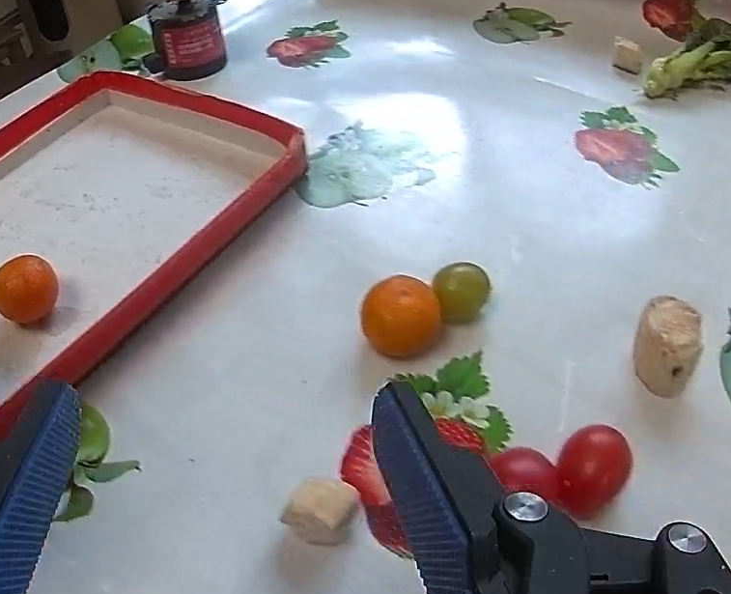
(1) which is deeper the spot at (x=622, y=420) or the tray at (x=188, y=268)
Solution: the tray at (x=188, y=268)
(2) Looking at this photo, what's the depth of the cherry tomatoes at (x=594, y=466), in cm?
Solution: 20.2 centimeters
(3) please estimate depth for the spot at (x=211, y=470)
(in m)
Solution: 0.228 meters
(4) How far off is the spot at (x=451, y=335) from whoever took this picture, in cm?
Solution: 27.3 centimeters
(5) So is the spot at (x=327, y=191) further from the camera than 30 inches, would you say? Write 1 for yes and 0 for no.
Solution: 0
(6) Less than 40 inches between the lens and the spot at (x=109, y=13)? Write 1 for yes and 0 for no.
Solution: 0
